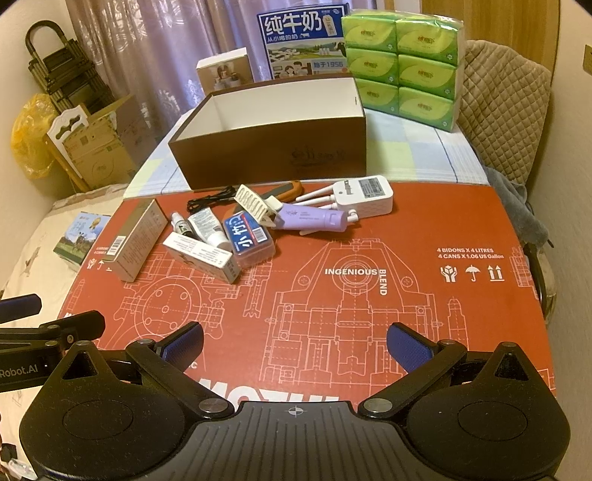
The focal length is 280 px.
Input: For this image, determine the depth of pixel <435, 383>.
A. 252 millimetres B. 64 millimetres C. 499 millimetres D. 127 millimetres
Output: B
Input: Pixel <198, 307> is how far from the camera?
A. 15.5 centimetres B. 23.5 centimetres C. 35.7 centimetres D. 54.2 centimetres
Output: C
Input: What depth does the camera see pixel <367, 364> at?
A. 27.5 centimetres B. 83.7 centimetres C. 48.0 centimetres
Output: A
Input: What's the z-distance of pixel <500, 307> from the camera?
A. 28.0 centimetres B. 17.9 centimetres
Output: A
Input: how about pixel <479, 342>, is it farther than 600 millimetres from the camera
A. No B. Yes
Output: A
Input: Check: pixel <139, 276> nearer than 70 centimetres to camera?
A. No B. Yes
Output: B
